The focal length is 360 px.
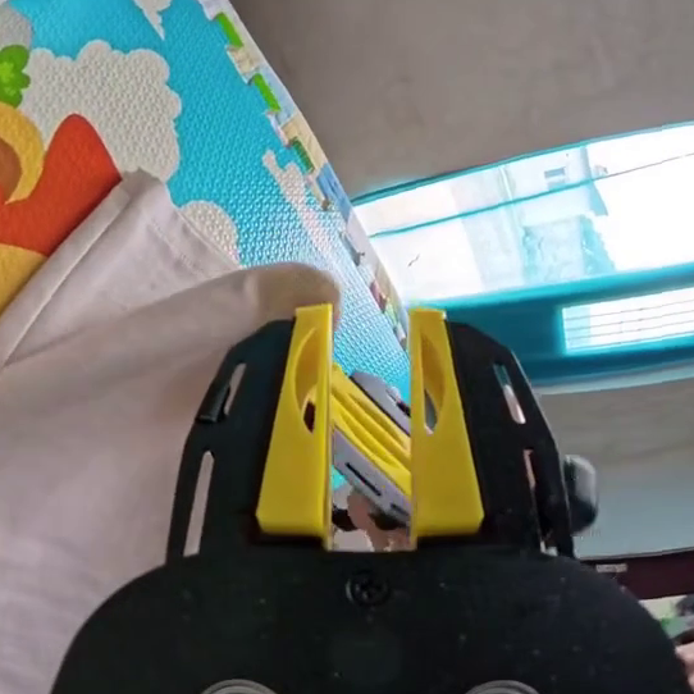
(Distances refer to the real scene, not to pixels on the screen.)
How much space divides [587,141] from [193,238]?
1285 millimetres

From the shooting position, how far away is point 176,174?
0.726 feet

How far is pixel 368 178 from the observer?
122.9 centimetres

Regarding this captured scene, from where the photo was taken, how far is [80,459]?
0.516 feet

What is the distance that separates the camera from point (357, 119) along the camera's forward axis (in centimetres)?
103.5

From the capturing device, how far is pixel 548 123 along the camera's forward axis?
897 millimetres

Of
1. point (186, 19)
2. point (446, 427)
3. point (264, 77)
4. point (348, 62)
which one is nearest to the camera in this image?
point (446, 427)

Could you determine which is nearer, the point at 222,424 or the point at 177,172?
the point at 222,424

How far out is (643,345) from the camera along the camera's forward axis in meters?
1.653

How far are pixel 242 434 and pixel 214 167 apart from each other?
242mm

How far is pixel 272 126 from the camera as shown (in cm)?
29.8

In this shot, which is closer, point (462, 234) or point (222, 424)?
point (222, 424)

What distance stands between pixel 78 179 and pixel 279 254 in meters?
0.174

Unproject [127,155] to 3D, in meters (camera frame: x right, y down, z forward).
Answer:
(-0.147, -0.119, 0.190)

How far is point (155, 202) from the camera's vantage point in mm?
197

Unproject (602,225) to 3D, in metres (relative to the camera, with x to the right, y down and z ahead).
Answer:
(1.051, -0.476, 1.192)

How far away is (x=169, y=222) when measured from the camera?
208mm

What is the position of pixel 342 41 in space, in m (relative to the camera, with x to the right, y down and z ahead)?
(-0.032, -0.891, 0.822)

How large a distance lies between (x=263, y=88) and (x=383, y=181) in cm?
102.6

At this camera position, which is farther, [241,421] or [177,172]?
[177,172]

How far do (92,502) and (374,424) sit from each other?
15.7 centimetres

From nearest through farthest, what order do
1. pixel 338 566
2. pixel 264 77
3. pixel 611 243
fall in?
1. pixel 338 566
2. pixel 264 77
3. pixel 611 243

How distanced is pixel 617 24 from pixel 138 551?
4.725 feet
